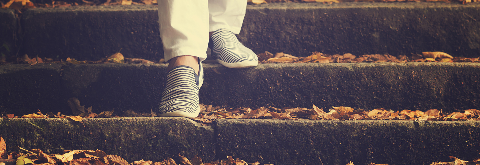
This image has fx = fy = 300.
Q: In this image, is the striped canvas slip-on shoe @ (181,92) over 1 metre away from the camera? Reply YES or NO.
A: NO
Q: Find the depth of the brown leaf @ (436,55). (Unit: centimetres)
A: 89.0 centimetres
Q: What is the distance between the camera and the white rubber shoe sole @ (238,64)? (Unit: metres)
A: 0.766 metres
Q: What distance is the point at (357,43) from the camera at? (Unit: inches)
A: 36.7 inches
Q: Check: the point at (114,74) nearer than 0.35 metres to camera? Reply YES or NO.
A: NO
